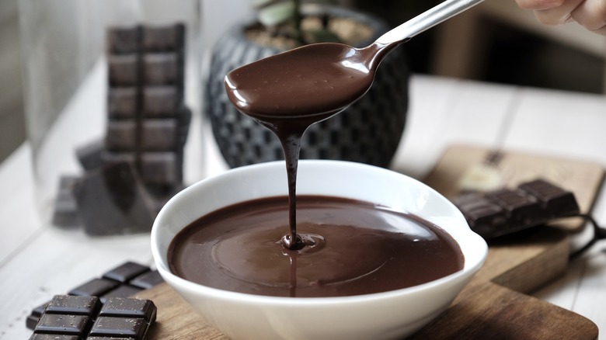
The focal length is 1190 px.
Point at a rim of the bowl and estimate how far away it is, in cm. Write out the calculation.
Position in the image: (309, 300)
Opposite edges: (153, 253), (486, 255)
Size in pixels = √((486 − 153)² + (255 − 253)²) = 333 px
True size ≈ 13.8 cm
Depth = focal length × true size ÷ size in pixels = 1190 × 13.8 ÷ 333 = 49.3 cm
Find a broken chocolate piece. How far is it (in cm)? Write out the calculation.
Position in the image: (103, 286)
Opposite edges: (26, 320), (156, 272)
Size in pixels = √((156 − 26)² + (320 − 272)²) = 139 px
True size ≈ 7.1 cm
Depth = focal length × true size ÷ size in pixels = 1190 × 7.1 ÷ 139 = 60.8 cm
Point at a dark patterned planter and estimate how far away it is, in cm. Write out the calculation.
Position in the image: (323, 137)
Opposite edges: (205, 106), (405, 111)
Size in pixels = √((405 − 205)² + (111 − 106)²) = 200 px
True size ≈ 11.7 cm
Depth = focal length × true size ÷ size in pixels = 1190 × 11.7 ÷ 200 = 69.6 cm
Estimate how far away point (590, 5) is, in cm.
58.1
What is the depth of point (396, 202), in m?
0.584
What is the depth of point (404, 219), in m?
0.576
